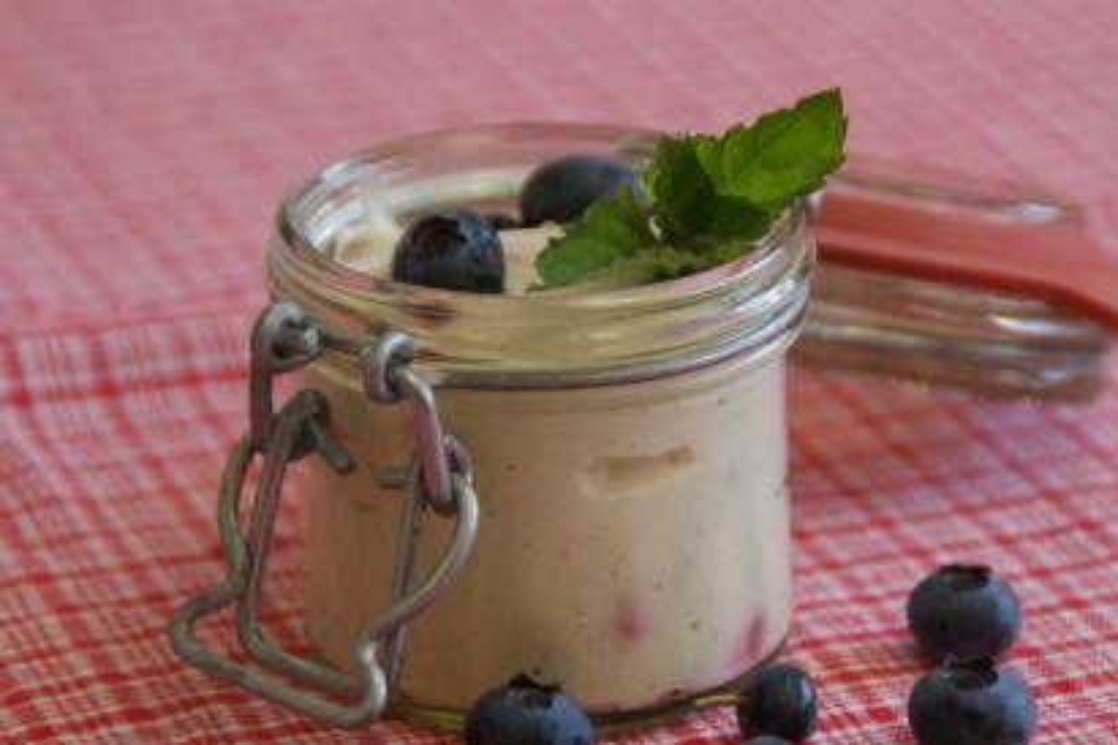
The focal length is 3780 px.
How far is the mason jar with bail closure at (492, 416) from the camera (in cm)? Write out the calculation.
Edges: (169, 620), (791, 620)
True size: about 8.0 cm
Size in the image = 791 - 169 = 622 px
Distance from the camera = focal length * true size / size in the image = 3780 * 8.0 / 622 = 48.6 cm
